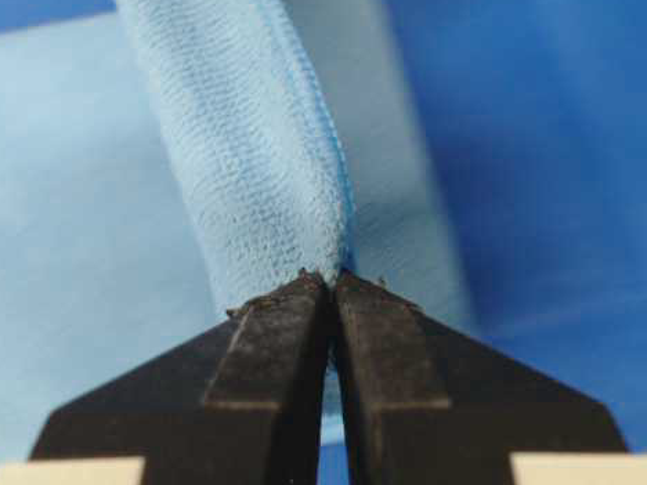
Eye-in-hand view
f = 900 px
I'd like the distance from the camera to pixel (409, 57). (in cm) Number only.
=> 30.9
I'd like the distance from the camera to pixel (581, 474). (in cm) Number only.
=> 7.7
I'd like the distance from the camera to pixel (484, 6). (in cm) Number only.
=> 31.6
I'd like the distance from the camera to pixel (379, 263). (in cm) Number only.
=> 27.9
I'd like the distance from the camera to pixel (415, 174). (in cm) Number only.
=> 29.4
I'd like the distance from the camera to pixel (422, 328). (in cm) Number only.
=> 11.7
